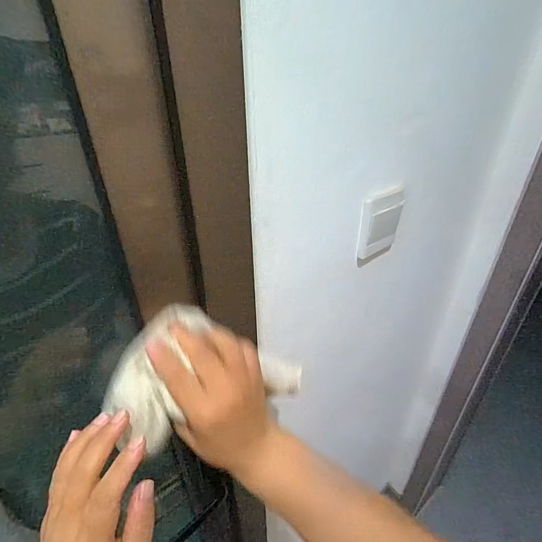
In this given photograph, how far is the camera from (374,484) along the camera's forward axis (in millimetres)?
1260

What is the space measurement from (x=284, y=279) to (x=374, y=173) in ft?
1.579

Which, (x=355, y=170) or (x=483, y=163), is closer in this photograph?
(x=483, y=163)

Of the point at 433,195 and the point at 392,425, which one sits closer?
the point at 433,195

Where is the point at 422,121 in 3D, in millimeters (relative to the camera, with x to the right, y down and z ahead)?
(416, -408, 894)

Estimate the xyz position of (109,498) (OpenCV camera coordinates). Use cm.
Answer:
(-11.2, 15.8, 23.2)

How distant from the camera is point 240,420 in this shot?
11.23 inches

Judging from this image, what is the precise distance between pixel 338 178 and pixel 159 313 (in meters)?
0.914

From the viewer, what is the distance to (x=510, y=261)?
725 millimetres

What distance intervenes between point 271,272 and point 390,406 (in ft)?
2.175

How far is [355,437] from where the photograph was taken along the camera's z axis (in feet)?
4.197

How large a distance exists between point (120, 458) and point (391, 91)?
3.452ft

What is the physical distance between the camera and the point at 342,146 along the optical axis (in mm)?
1052

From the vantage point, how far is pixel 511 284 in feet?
2.413

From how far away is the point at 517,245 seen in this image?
723 mm

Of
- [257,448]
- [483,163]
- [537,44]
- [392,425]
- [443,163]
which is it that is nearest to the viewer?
[257,448]

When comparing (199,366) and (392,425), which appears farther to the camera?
(392,425)

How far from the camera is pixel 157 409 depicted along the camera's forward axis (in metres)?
0.305

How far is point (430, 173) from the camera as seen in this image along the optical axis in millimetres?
902

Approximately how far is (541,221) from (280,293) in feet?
2.654

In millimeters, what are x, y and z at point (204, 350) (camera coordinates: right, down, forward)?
(-59, 72, 299)

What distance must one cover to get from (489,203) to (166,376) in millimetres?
812

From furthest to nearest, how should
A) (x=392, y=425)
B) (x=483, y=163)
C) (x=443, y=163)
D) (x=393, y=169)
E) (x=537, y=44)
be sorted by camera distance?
1. (x=392, y=425)
2. (x=393, y=169)
3. (x=443, y=163)
4. (x=483, y=163)
5. (x=537, y=44)
